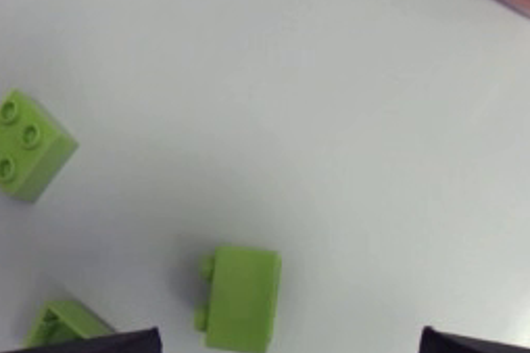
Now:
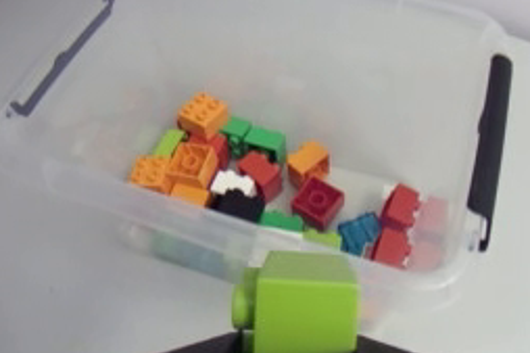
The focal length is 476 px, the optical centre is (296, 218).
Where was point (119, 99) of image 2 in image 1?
out of view
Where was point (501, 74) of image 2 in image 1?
out of view
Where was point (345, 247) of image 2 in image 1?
out of view
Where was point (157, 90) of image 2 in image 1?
out of view
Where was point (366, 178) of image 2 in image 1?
out of view
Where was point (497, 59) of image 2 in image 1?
out of view
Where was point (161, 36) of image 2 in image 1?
out of view
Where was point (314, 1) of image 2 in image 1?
out of view
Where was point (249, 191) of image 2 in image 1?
out of view
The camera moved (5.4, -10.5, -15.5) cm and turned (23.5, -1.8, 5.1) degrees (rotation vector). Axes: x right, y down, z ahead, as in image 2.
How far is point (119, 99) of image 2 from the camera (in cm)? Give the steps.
Match in image 1: out of view, so can't triangulate
Depth by eye ≈ 35.4 cm
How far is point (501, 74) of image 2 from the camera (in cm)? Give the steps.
Match in image 1: out of view, so can't triangulate
Depth by eye ≈ 22.7 cm
